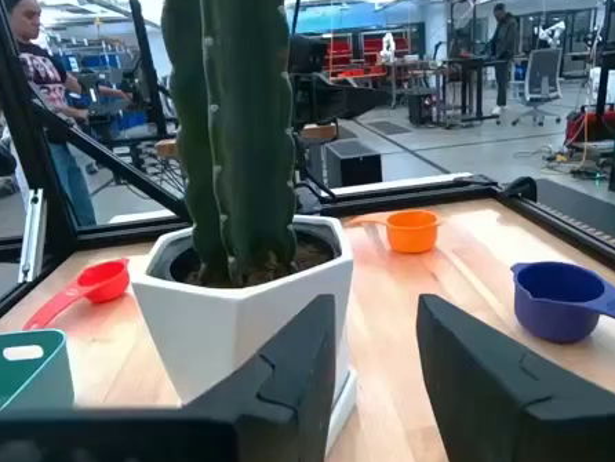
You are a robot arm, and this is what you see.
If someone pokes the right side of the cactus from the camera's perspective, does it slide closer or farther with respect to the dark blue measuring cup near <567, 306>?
farther
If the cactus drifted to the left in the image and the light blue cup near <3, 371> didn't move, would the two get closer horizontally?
yes
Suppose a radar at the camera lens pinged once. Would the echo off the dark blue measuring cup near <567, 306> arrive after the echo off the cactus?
yes
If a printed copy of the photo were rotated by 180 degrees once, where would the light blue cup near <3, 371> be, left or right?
right
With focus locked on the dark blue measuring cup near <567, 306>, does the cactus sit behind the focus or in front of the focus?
in front of the focus
